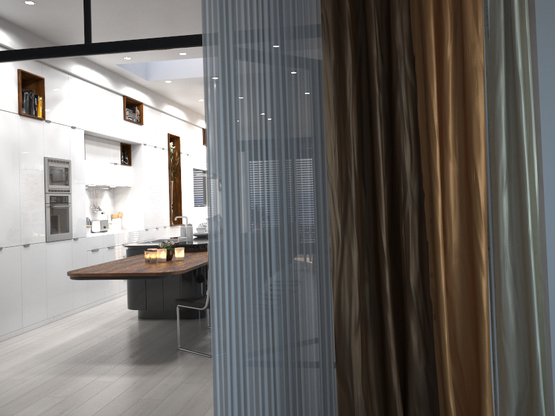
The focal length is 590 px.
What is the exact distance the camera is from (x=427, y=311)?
2335 millimetres

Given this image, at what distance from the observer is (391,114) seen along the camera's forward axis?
2.35 metres

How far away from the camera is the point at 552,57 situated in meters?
2.34

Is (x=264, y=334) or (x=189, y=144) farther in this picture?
(x=189, y=144)

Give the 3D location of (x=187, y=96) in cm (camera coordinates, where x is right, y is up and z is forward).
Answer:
(-167, 206, 1077)

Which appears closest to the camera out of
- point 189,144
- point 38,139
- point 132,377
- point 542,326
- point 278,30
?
point 542,326

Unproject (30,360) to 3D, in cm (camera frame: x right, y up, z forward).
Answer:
(-218, -135, 525)

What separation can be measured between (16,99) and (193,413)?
14.0 ft

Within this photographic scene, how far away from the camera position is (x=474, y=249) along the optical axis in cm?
227

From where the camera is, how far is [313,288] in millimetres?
2452

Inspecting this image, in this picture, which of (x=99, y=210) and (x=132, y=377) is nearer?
(x=132, y=377)

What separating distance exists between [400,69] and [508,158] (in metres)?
0.55

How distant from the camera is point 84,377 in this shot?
4683 mm

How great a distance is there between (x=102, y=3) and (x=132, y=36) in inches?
9.3

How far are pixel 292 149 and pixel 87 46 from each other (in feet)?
4.01

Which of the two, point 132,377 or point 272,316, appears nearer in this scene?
point 272,316

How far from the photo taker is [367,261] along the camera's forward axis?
2347 millimetres

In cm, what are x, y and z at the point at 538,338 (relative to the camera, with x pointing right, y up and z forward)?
(97, -49, 222)

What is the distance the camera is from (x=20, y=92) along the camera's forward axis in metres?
6.38

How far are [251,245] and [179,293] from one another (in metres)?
4.44

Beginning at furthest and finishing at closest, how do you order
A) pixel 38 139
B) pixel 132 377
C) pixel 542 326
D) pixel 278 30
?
pixel 38 139 → pixel 132 377 → pixel 278 30 → pixel 542 326

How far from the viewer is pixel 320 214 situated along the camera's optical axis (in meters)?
2.47

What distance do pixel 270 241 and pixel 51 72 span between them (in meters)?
5.59
